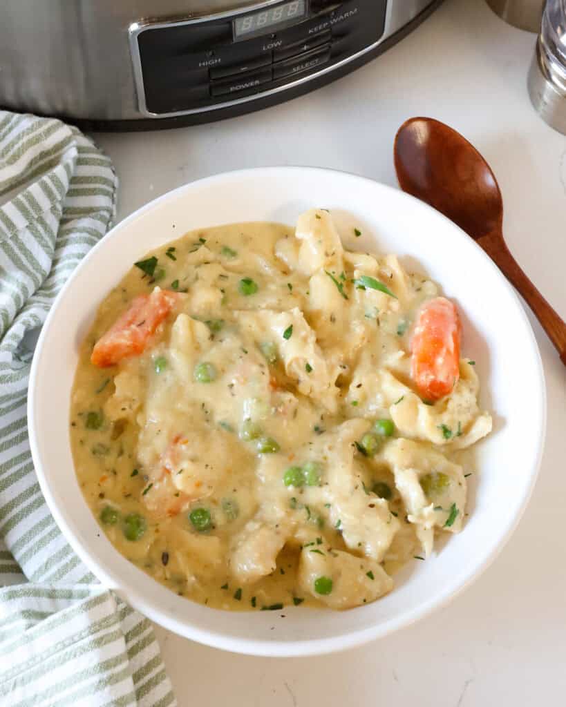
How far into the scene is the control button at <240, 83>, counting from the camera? 571 millimetres
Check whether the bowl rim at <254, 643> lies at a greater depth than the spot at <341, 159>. Nope
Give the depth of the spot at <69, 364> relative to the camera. 506 millimetres
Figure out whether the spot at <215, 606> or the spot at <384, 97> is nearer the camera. The spot at <215, 606>
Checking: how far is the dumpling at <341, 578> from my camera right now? 472 millimetres
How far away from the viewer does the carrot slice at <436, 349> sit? 509 millimetres
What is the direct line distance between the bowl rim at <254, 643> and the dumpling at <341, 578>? 42 millimetres
